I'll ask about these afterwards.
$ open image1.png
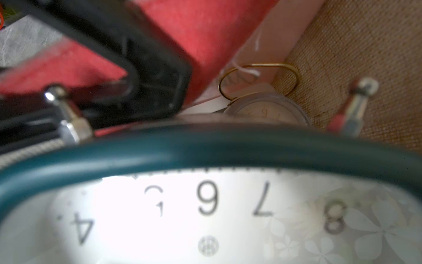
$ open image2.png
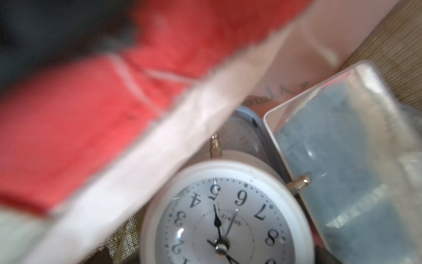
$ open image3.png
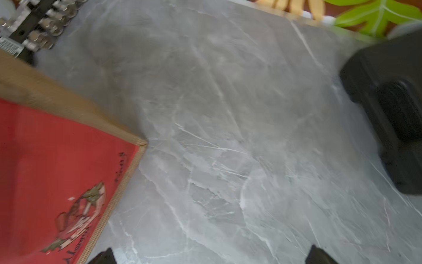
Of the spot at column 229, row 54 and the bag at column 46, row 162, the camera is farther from the spot at column 229, row 54.
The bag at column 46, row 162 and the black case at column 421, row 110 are 493mm apart.
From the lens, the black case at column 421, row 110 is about 311mm away.
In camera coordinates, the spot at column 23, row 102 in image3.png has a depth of 165mm.
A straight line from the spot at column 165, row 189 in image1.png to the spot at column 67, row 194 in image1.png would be 28mm long.
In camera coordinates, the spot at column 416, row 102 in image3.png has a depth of 316mm.
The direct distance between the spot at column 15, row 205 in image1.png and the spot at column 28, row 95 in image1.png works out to 29mm.
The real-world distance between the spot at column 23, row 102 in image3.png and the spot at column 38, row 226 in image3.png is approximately 105mm.
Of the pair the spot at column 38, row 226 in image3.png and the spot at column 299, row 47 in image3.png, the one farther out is the spot at column 299, row 47 in image3.png.
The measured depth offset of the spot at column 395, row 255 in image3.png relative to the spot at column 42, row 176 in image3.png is 128mm.
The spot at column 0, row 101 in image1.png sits 52mm from the camera.
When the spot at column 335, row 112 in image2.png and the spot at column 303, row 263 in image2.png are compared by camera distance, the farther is the spot at column 335, row 112 in image2.png.
